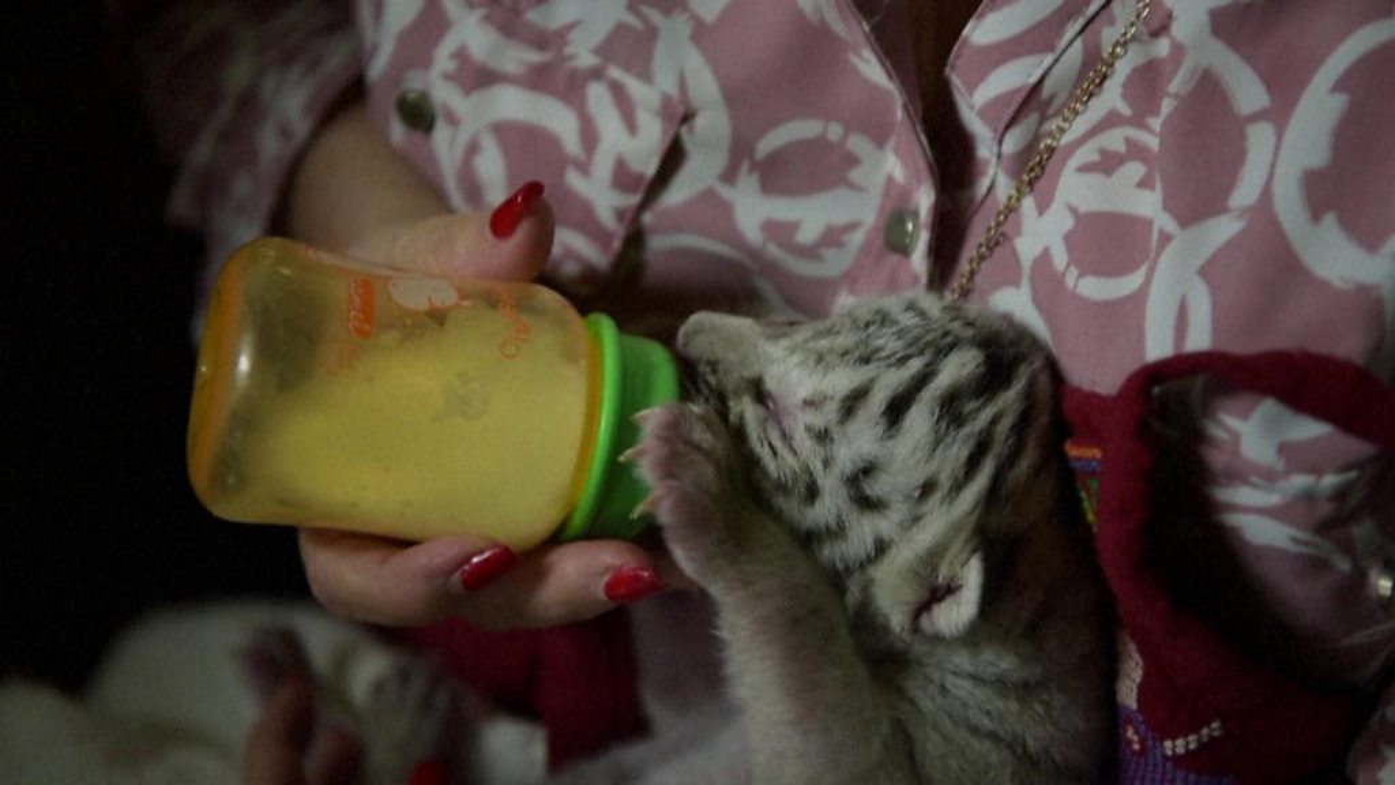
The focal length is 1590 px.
From the lens, the baby bottle is about 34.2 cm away.
Measured point to point, the baby bottle located at (414, 402) and the point at (848, 206) are 14.0 cm apart.
For the point at (848, 206) versus the green bottle cap, closer to the camera is the green bottle cap.
From where the picture was taken, the point at (474, 668) is about 52.2 cm away.
The range from the camera to the point at (1319, 387) is 31.5 cm.
The point at (354, 439) has a depth from the camera of 34.1 cm.
The 3D distance between the point at (1319, 387) and the green bottle cap located at (619, 431) comes to 14.6 cm.
